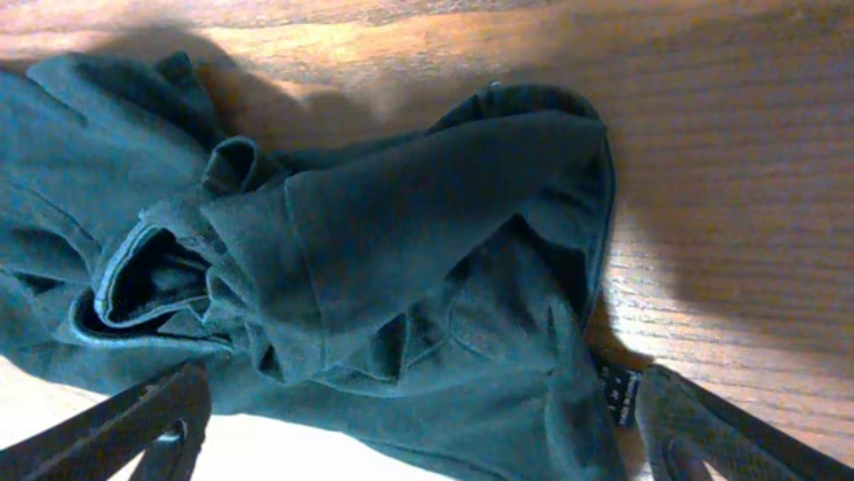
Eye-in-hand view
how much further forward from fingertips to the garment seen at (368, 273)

approx. 1.0 inches

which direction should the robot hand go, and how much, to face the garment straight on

0.5 inches left, 0.7 inches up

